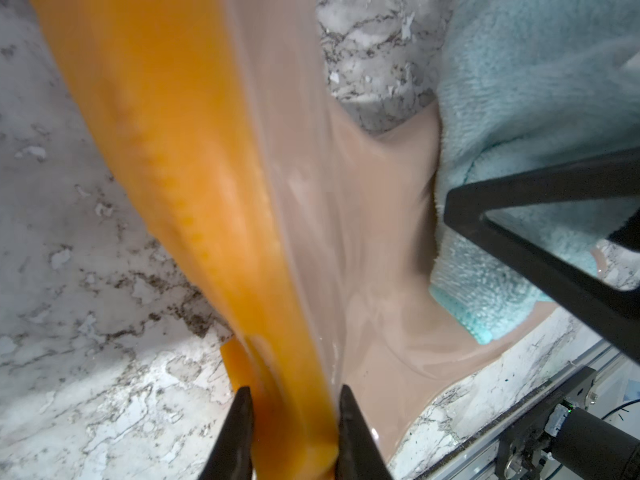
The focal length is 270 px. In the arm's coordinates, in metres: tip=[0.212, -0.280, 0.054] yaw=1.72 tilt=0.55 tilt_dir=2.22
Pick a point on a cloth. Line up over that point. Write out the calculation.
Cloth: pixel (545, 101)
Where the gripper would land: (286, 397)
Offset right in the picture ≈ 0.106 m
Offset up in the picture ≈ 0.098 m
Picture right, in the arm's axes = (cos(yaw), sin(yaw)) = (cos(1.72), sin(1.72)) = (-0.149, 0.989)
Picture up, in the arm's axes = (-sin(yaw), cos(yaw)) = (-0.989, -0.149)
Move = offset right * picture right + offset up * picture up = 0.106 * (-0.149, 0.989) + 0.098 * (-0.989, -0.149) = (-0.113, 0.090) m
Target = tip + move = (0.212, -0.280) + (-0.113, 0.090) = (0.099, -0.190) m
Length of the move = sqrt((-0.113)^2 + 0.090^2) = 0.144 m
Lined up already (within 0.02 m)? 0.144 >= 0.02, so no
